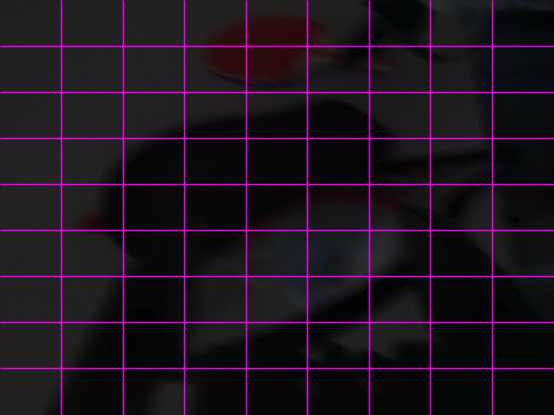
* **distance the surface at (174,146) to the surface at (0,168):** 18.8 centimetres
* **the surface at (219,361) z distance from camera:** 6.2 centimetres
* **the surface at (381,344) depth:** 23.5 centimetres
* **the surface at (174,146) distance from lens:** 36.0 centimetres
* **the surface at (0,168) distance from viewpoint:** 36.3 centimetres
